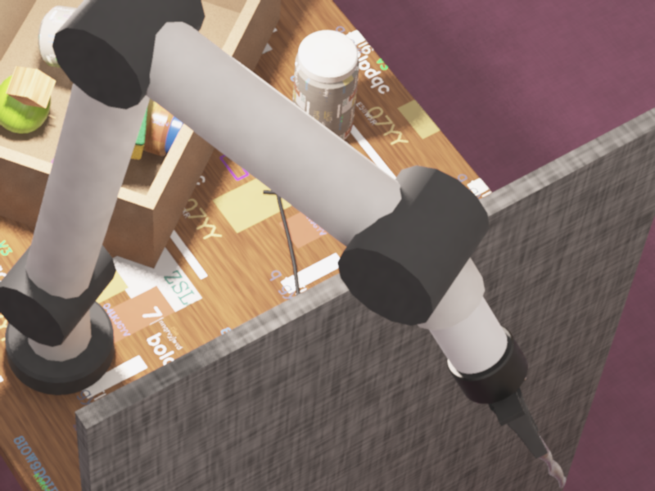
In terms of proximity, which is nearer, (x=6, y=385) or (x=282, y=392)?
(x=282, y=392)

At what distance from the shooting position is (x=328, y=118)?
2456 millimetres

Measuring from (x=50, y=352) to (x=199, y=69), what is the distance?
2.029ft

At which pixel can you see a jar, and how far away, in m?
(327,80), 2.401 m

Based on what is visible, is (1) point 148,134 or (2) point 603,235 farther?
(1) point 148,134

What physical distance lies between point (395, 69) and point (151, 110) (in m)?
0.986

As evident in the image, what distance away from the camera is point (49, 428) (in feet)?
7.478

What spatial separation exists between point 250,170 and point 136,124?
6.72 inches

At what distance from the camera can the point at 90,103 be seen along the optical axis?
183.8cm

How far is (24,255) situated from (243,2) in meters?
0.541

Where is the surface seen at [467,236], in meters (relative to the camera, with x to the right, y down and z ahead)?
(0.115, -0.008, 1.731)

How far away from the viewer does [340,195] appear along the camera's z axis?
5.659ft

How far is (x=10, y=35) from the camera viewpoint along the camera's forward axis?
2.551 m

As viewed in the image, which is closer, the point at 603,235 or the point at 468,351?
the point at 468,351

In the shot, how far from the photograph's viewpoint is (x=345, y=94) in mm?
2430

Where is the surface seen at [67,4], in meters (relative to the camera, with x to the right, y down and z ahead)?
(-0.321, -0.298, 2.603)

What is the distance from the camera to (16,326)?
222.6 centimetres

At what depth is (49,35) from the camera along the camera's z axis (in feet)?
7.993
